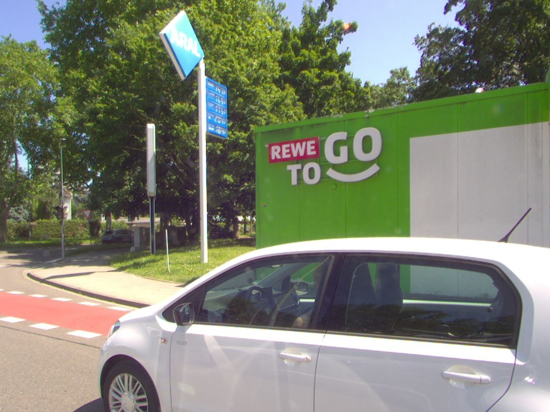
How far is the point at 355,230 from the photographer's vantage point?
362 inches

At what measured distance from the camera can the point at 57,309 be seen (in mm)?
7785

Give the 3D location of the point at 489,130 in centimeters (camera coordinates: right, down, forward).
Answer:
(394, -134, 817)

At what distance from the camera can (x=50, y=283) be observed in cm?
1165

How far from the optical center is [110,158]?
21825 millimetres

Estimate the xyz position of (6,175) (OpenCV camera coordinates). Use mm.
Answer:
(-26799, -3006, 38970)

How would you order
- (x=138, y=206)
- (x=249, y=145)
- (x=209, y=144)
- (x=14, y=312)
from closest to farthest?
1. (x=14, y=312)
2. (x=209, y=144)
3. (x=249, y=145)
4. (x=138, y=206)

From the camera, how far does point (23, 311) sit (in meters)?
7.48

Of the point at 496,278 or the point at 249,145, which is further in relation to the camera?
the point at 249,145

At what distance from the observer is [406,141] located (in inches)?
347

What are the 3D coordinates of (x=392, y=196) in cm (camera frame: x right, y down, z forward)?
(242, -18, 887)

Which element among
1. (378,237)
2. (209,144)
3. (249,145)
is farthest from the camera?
(249,145)

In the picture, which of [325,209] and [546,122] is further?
[325,209]

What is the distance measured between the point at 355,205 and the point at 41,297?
7586 millimetres

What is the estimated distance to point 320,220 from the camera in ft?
31.4

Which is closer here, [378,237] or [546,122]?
[546,122]

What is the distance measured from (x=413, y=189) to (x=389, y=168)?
64 centimetres

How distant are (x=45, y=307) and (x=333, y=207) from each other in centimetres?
650

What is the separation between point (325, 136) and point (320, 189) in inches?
45.1

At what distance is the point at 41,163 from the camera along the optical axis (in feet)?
159

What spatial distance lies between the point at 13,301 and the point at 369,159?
8.43 meters

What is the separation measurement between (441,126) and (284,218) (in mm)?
3789

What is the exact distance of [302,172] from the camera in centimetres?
980
